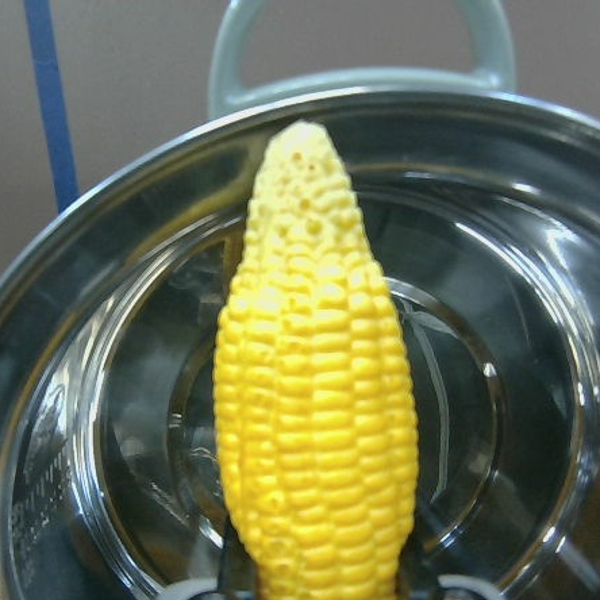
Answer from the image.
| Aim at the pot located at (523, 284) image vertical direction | up |
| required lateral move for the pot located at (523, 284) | right |
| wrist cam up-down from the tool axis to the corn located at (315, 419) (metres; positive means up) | +0.04 |
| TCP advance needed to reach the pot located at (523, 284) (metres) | 0.06 |
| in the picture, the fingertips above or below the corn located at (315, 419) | below |
